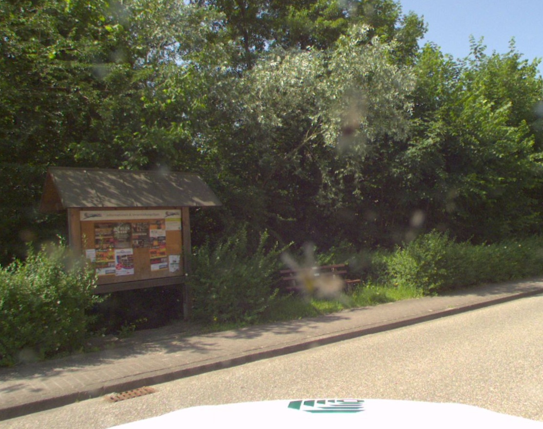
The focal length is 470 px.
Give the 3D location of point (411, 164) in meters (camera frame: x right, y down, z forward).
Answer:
(3.90, -1.37, 12.62)

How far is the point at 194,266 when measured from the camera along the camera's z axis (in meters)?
8.72

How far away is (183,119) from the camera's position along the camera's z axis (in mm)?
10674

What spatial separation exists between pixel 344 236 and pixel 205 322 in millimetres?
7017

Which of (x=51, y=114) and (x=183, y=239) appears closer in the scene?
(x=183, y=239)

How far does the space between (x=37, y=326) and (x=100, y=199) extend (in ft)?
6.52

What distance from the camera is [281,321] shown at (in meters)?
8.32

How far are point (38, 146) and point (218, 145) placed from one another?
179 inches

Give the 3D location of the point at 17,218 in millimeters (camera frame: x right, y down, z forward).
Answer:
(-4278, 64, 8559)

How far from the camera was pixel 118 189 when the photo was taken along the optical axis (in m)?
7.73

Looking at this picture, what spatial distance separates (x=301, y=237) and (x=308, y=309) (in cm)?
503

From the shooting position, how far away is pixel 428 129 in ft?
44.2

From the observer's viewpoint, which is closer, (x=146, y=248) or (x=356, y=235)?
(x=146, y=248)

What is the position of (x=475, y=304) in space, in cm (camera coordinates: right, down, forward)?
(445, 192, 971)

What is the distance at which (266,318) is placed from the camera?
27.3ft

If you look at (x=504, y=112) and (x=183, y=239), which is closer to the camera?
(x=183, y=239)

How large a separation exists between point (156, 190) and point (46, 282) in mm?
2406

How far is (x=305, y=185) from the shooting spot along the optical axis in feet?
48.5

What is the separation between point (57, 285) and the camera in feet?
21.3

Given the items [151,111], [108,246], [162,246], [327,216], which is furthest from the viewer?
[327,216]

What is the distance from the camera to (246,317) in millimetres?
8025

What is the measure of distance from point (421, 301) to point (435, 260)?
1.27 metres

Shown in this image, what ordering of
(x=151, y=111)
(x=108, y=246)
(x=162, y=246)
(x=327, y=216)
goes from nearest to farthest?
(x=108, y=246), (x=162, y=246), (x=151, y=111), (x=327, y=216)
